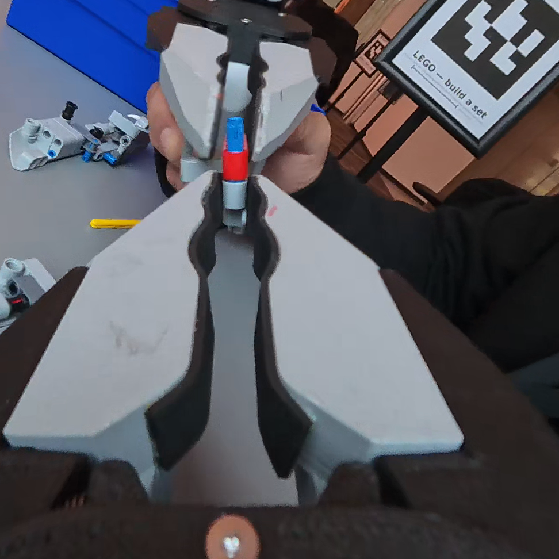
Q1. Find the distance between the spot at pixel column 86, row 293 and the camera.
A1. 8.6 cm

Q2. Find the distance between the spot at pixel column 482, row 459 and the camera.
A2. 6.9 cm

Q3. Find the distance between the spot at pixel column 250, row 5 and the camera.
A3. 24.3 cm

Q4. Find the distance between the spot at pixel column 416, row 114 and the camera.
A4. 82.3 cm

